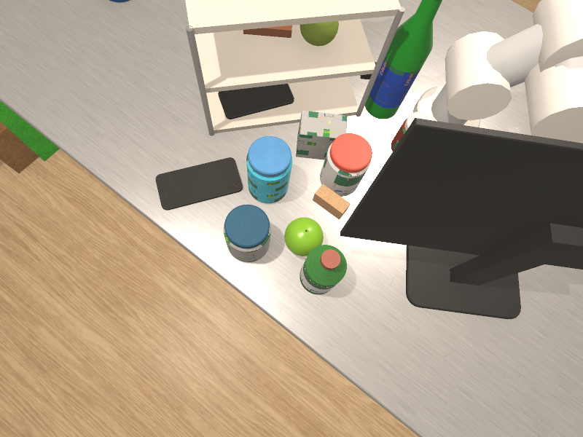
Input: Tell which is farther away: the spot at pixel (x=214, y=191) or the monitor near (x=475, y=213).
Output: spot at pixel (x=214, y=191)
Input: Between the spot at pixel (x=77, y=384) and the box near (x=331, y=201), which is at greater depth?
Output: spot at pixel (x=77, y=384)
Input: How far into the scene is the spot at pixel (x=208, y=98), counting from the camera? Report lengths in m. Number only.
Output: 0.820
